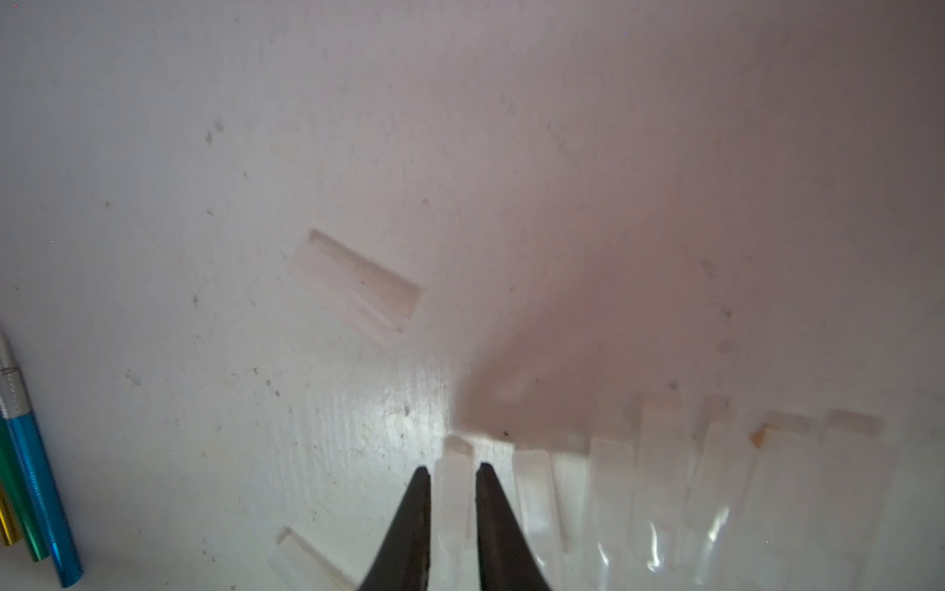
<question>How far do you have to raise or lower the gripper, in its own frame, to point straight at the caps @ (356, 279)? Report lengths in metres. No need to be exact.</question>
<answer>Up: 0.04 metres.</answer>
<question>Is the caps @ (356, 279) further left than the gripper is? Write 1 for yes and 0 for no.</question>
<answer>1</answer>
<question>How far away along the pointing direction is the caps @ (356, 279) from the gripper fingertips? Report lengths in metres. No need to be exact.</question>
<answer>About 0.04 metres.</answer>
